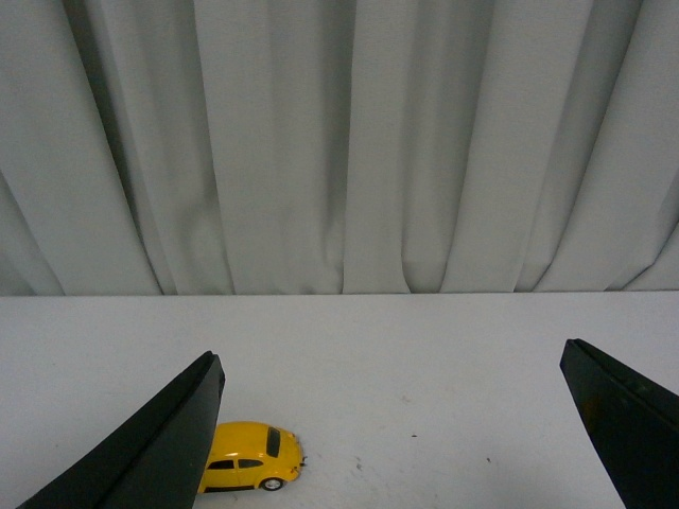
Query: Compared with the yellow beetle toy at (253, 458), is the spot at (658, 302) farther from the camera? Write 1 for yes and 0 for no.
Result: 1
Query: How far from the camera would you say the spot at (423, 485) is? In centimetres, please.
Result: Estimated at 34.0cm.
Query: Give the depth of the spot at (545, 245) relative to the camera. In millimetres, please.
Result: I'd say 525mm.
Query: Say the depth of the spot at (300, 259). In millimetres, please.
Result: Close to 533mm.
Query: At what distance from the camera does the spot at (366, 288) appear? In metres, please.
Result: 0.564m, roughly.
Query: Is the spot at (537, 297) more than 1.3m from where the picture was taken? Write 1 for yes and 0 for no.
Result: 0
